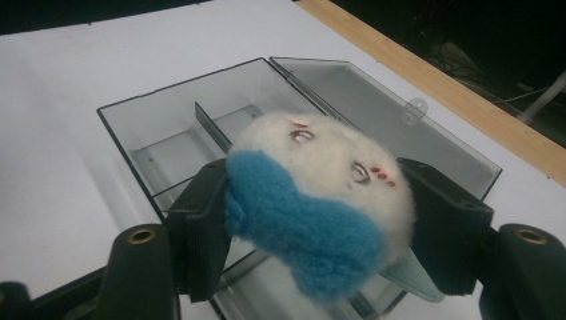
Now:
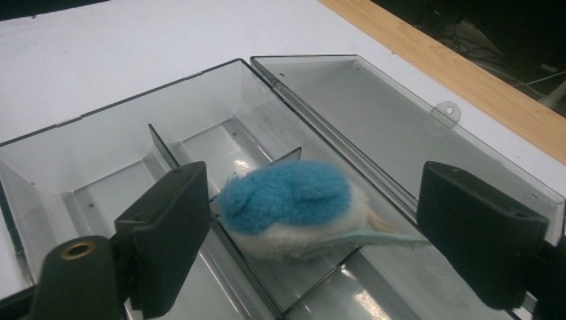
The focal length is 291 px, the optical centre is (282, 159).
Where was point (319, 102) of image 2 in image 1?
[318, 95]
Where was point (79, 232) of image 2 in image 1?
[144, 177]
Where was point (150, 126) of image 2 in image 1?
[196, 103]
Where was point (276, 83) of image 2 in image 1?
[289, 75]
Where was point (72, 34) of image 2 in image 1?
[120, 38]
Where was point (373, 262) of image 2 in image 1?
hidden
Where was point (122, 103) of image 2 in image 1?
[181, 84]
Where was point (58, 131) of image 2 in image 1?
[139, 100]
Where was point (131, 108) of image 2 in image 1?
[186, 89]
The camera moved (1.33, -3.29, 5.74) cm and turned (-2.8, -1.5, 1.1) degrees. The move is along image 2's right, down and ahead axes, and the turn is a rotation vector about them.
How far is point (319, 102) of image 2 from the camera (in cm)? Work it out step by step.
In image 1: (318, 95)
Lens distortion: small
Corrected for the turn = (318, 95) rotated by (2.8, 1.5, -1.1) degrees = (325, 79)
Shift in y = 79 − 102 = -23 px
Pixels from centre = 79 − 159 = -80 px
Depth = (focal length × move down − pixels from centre × move ahead) / shift = (291 × (-3.29) − (-80) × 5.74) / (-23) = (-957.39 − (-459.2)) / (-23) = -498.19 / (-23) = 21.7 cm
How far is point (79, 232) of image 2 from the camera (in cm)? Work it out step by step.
In image 1: (144, 177)
Lens distortion: small
Corrected for the turn = (144, 177) rotated by (2.8, 1.5, -1.1) degrees = (154, 165)
Shift in x = 154 − 79 = 75 px
Pixels from centre = 154 − 282 = -128 px
Depth = (focal length × move right − pixels from centre × move ahead) / shift = (291 × 1.33 − (-128) × 5.74) / 75 = (387.03 − (-734.72)) / 75 = 1121.75 / 75 = 15.0 cm
